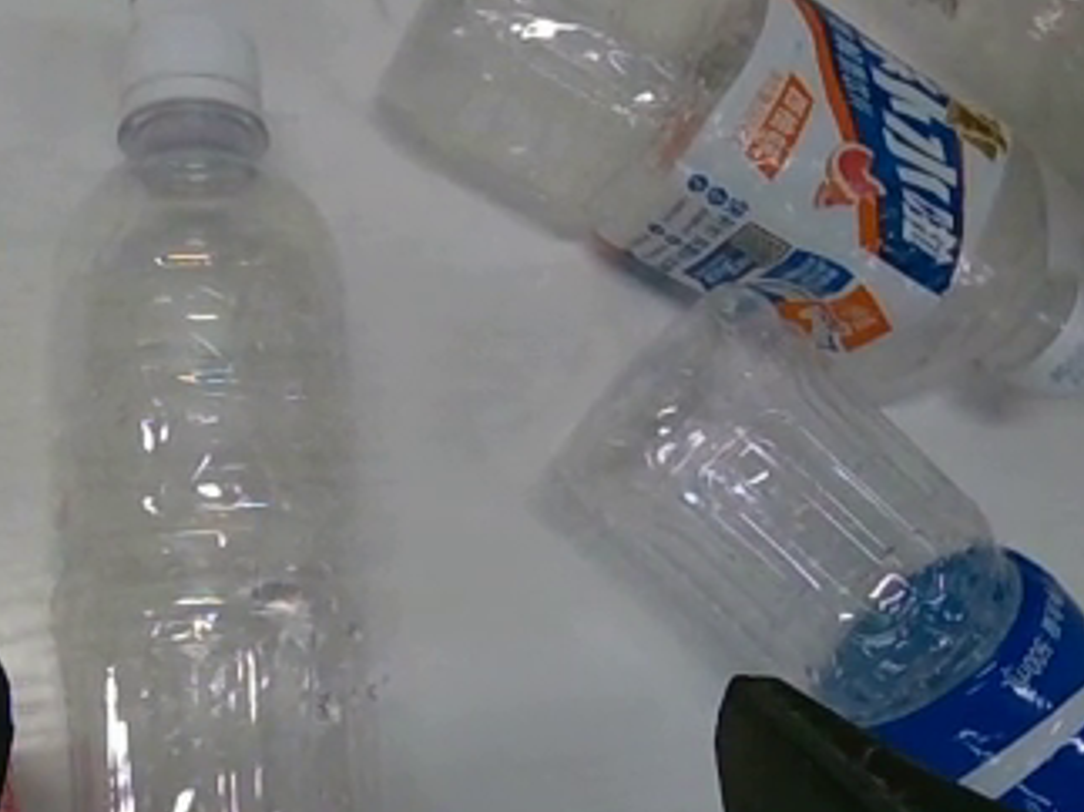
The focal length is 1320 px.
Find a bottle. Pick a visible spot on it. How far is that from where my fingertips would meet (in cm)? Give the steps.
Where the fingertips would meet: pixel (355, 693), depth ≈ 14.9 cm
Bottle: pixel (592, 65), depth ≈ 29.3 cm
Forward = object depth - fingertip depth = 29.3 - 14.9 = 14.4 cm
Right of the fingertips ≈ 4.7 cm
Down from the fingertips ≈ -12.4 cm
Total distance = sqrt(forward^2 + right^2 + down^2) = sqrt(14.4^2 + 4.7^2 + (-12.4)^2) = 19.6 cm
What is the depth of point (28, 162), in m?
0.308
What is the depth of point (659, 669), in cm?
33.5
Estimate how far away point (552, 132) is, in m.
0.305
